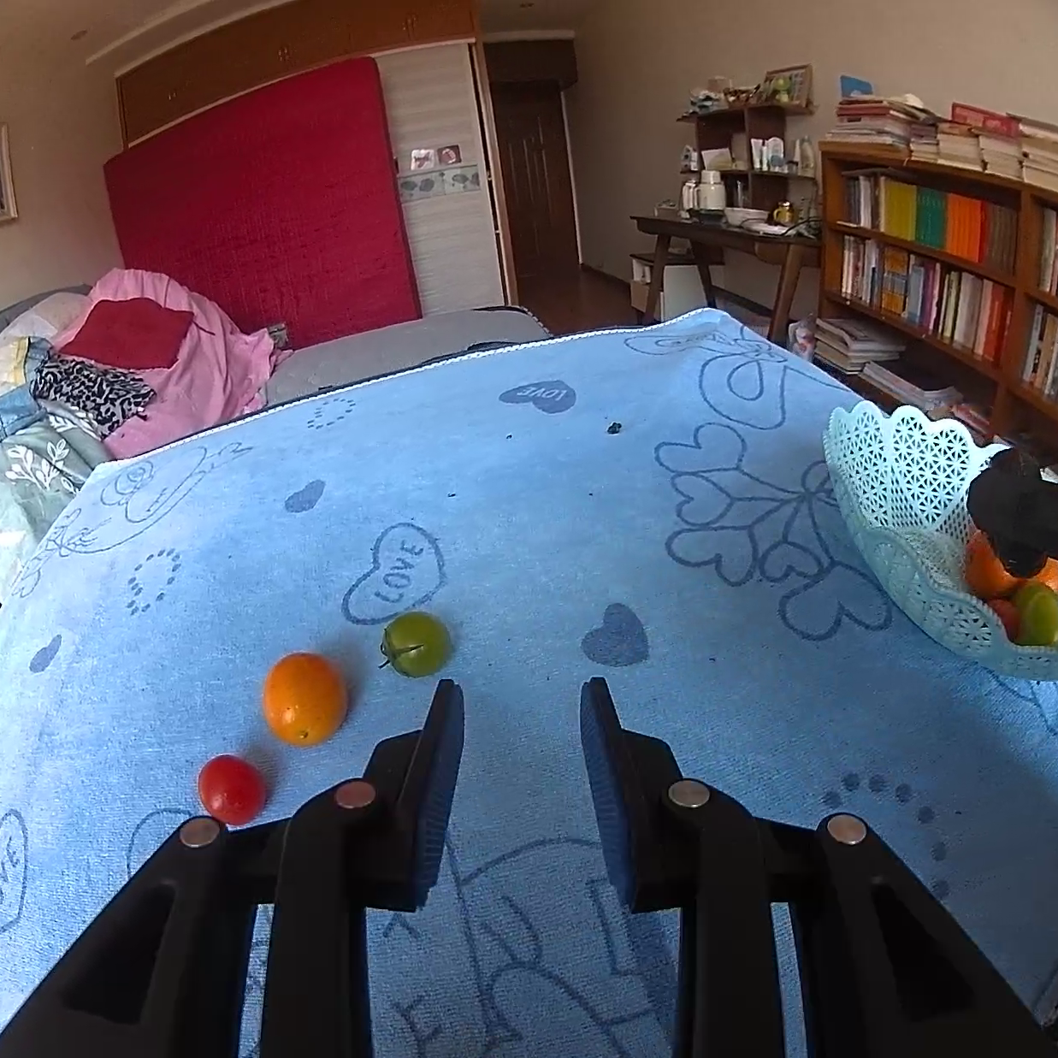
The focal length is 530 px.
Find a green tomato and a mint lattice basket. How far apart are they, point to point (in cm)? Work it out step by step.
Green tomato: at (415, 646), depth ≈ 21.8 cm
Mint lattice basket: at (904, 472), depth ≈ 26.5 cm
Gap across the image ≈ 30.1 cm
Depth gap = 26.5 - 21.8 = 4.7 cm
Distance = √(gap across the image² + depth gap²) = √(30.1² + 4.7²) = 30.5 cm
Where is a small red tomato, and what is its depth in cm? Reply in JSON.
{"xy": [229, 785], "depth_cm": 17.0}
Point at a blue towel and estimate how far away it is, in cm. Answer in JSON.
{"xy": [676, 553], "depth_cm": 27.2}
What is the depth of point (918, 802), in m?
0.145
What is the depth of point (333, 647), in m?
0.249
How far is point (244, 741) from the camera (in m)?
0.207
